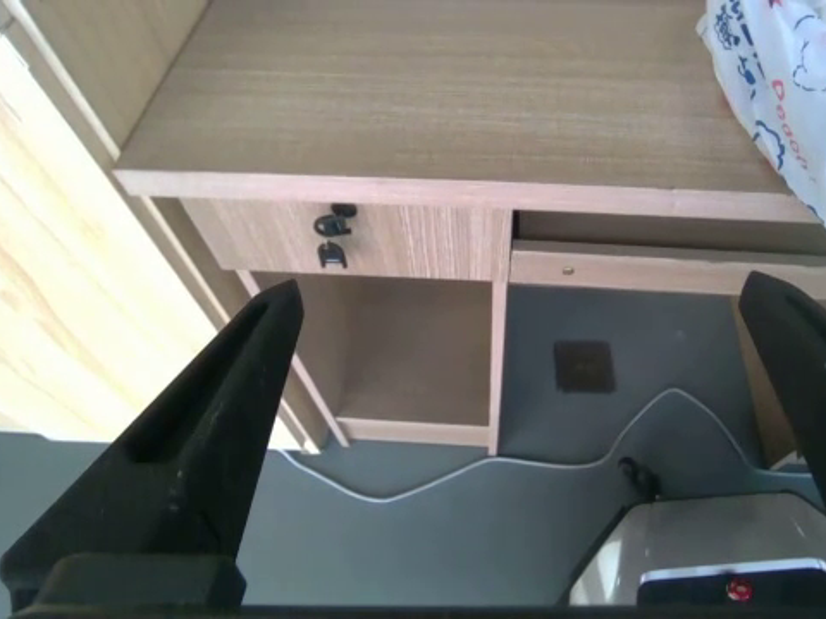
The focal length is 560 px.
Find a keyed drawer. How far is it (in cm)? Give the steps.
Pixel: (403, 241)
Endpoints: (200, 232), (506, 246)
Apparent size = √((506 − 200)² + (246 − 232)²) = 306 px
Real size ≈ 27.7 cm
Depth = focal length × real size ÷ apparent size = 560 × 27.7 ÷ 306 = 50.7 cm
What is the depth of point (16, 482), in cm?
99.6
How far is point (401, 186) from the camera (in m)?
0.427
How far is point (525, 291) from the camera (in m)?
1.209
